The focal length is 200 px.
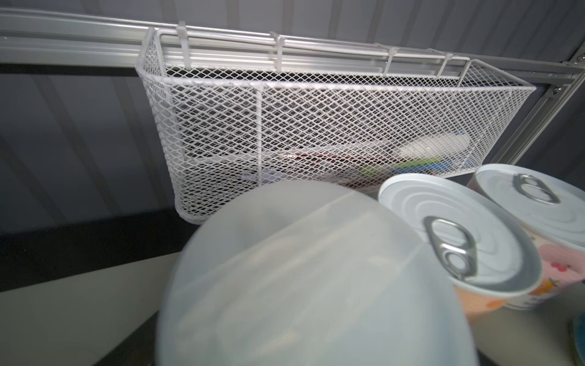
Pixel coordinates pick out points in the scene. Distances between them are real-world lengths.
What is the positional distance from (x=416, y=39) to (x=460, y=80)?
0.318ft

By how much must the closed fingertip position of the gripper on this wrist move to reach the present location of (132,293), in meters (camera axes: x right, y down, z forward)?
(-0.097, 0.012, 0.031)

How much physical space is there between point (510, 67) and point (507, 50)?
28 millimetres

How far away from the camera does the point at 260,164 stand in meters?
0.16

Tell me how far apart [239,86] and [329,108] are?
0.215 feet

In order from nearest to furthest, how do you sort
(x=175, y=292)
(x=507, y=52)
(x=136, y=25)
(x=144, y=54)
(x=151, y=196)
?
(x=175, y=292), (x=144, y=54), (x=136, y=25), (x=151, y=196), (x=507, y=52)

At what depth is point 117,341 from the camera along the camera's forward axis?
0.11m

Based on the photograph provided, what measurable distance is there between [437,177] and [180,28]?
226 millimetres

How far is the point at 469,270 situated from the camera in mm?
89

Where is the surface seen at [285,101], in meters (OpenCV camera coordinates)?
(-0.005, -0.051, 0.137)

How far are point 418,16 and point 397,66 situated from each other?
0.218 ft

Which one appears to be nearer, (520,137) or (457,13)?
(457,13)

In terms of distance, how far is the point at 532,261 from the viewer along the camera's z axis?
0.313ft

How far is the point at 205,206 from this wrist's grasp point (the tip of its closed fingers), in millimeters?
112

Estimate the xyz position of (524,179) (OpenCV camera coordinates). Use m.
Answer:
(0.170, -0.002, 0.150)

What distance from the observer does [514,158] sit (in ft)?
1.82

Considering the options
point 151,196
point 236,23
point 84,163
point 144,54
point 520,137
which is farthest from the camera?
point 520,137

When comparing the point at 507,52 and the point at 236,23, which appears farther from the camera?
the point at 507,52

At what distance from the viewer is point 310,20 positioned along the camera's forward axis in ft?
0.74

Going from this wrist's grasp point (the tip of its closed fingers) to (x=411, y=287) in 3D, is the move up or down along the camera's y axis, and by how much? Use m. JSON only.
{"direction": "up", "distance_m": 0.025}

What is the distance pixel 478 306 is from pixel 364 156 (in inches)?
5.73

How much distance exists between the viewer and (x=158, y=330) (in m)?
0.05

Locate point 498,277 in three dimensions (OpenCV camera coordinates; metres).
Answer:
(0.089, 0.038, 0.088)

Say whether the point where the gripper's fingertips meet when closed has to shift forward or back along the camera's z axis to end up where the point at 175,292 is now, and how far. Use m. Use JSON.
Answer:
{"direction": "back", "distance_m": 0.045}

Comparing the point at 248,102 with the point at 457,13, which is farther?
the point at 457,13

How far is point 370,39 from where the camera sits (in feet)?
0.86

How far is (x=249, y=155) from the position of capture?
0.16 meters
